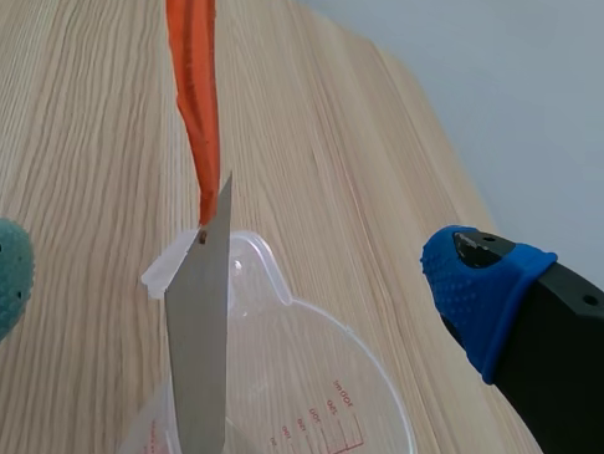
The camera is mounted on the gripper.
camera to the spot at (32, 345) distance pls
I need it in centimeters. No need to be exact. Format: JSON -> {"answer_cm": 20}
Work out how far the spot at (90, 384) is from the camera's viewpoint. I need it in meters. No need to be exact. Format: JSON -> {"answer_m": 0.21}
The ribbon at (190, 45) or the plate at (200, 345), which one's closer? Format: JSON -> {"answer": "ribbon"}
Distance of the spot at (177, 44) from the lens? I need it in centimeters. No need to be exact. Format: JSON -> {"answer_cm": 8}
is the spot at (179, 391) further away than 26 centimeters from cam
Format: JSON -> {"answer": false}
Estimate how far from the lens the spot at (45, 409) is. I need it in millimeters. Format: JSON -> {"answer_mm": 190}
